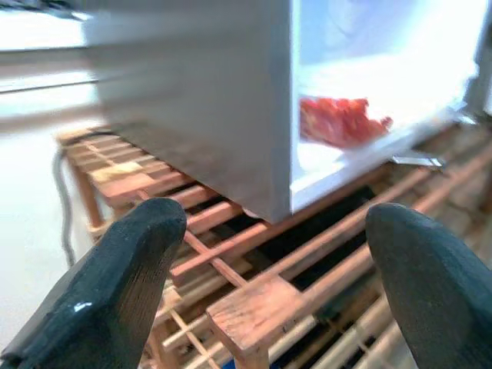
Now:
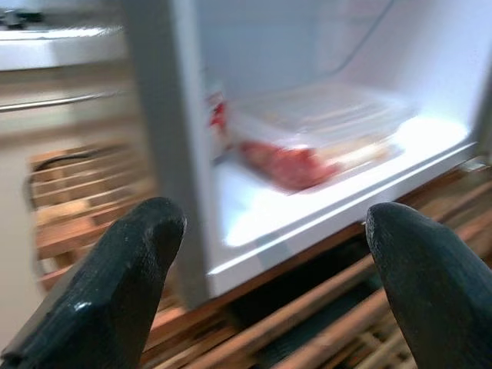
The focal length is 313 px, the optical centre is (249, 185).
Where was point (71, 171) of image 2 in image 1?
[104, 145]
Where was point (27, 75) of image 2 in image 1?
[55, 54]
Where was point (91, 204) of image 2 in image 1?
[140, 165]
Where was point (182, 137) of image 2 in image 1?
[284, 68]
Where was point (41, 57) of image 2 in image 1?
[69, 37]
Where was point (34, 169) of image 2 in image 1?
[64, 145]
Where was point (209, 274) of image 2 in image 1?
[289, 191]
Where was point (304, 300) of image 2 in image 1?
[358, 216]
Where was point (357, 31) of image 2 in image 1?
[361, 11]
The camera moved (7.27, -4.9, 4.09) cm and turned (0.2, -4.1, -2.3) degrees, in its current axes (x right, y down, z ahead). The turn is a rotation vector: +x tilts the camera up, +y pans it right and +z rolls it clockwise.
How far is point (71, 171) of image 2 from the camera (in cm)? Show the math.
In image 1: (104, 145)
Lens distortion: small
With the camera's turn undone = (104, 145) rotated by (-0.2, 4.1, 2.3) degrees = (132, 142)
Parallax in x = 132 - 71 = 61 px
Pixels from centre = 132 - 249 = -117 px
Depth = (focal length * move right - pixels from centre * move ahead) / parallax = (313 * 7.27 - (-117) * 4.09) / 61 = (2275.51 - (-478.53)) / 61 = 2754.04 / 61 = 45.1 cm
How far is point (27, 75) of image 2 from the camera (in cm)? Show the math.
In image 1: (55, 54)
Lens distortion: small
With the camera's turn undone = (55, 54) rotated by (-0.2, 4.1, 2.3) degrees = (90, 53)
Parallax in x = 90 - 27 = 63 px
Pixels from centre = 90 - 249 = -159 px
Depth = (focal length * move right - pixels from centre * move ahead) / parallax = (313 * 7.27 - (-159) * 4.09) / 63 = (2275.51 - (-650.31)) / 63 = 2925.82 / 63 = 46.4 cm
